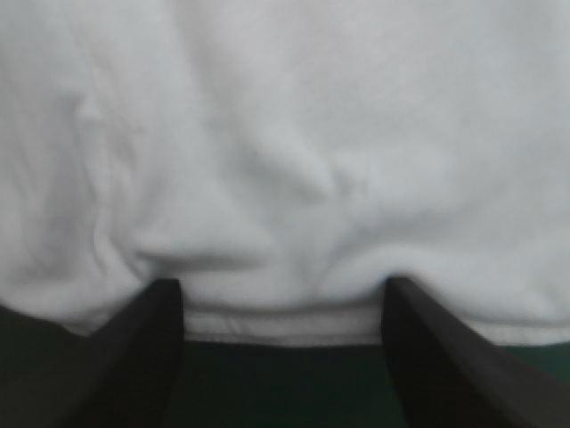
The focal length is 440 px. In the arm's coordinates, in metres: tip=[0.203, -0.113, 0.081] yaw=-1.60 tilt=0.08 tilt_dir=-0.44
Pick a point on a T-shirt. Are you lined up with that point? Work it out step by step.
T-shirt: at (285, 160)
Spot straight below the gripper: (287, 307)
Offset right in the image ≈ 0.001 m
Offset up in the image ≈ 0.040 m
Image right, in the arm's axes = (cos(yaw), sin(yaw)) = (cos(-1.60), sin(-1.60)) = (-0.029, -1.000)
Image up, in the arm's axes = (-sin(yaw), cos(yaw)) = (1.000, -0.029)
Move = offset right × image right + offset up × image up = 0.001 × (-0.029, -1.000) + 0.040 × (1.000, -0.029) = (0.040, -0.002) m
Goal = tip + move = (0.203, -0.113) + (0.040, -0.002) = (0.243, -0.115) m
Distance to move = √(0.040² + (-0.002)²) = 0.040 m
Lined up (within 0.02 m)? 0.040 ≥ 0.02, so no
